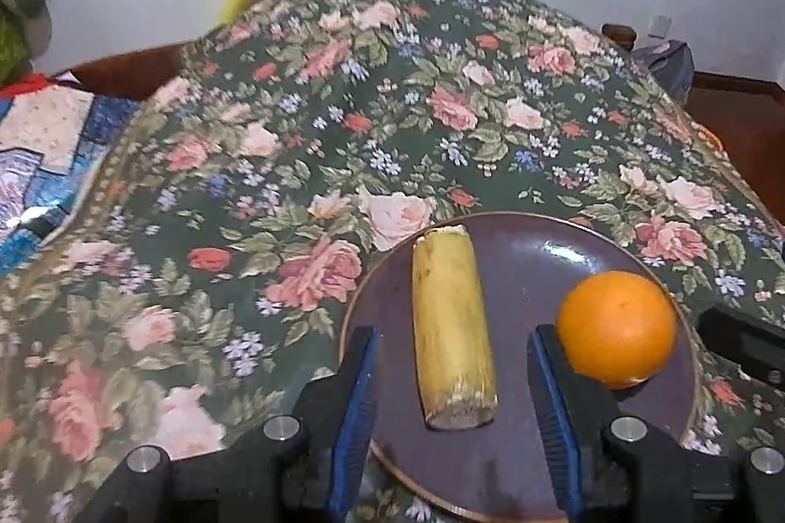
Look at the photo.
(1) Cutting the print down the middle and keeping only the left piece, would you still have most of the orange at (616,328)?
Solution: No
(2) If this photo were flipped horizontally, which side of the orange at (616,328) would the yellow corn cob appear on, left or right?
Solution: Right
